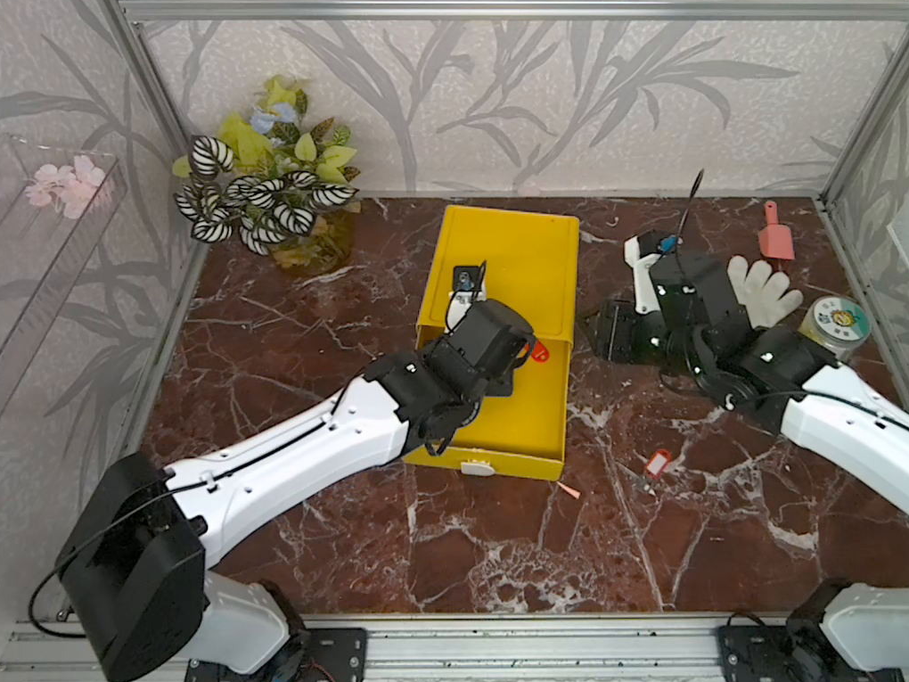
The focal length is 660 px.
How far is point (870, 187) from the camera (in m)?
1.170
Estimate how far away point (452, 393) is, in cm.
58.6
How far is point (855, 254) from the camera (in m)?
1.205
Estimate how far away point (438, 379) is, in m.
0.604
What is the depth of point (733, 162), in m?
1.229
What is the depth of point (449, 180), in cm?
124.5
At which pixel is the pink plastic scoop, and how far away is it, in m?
(777, 243), 1.132 m
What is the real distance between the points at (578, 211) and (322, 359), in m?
0.530
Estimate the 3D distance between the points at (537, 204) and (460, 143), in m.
0.184
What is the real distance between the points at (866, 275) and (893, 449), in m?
0.797
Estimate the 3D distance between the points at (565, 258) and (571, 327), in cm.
10.1
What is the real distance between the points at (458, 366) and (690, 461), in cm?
46.4
